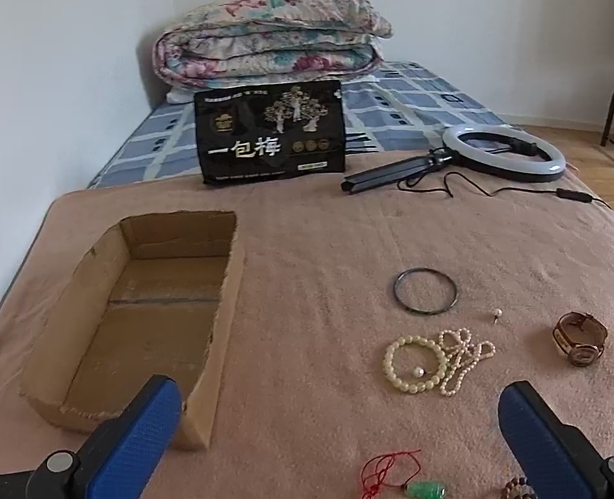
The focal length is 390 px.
The z-distance from the camera to pixel (170, 412) is 0.104 m.
Pixel (134, 375) lies at a distance from pixel (433, 486) of about 0.275 m.
Along the camera's viewing axis, pixel (554, 75) is 1.600 m out.
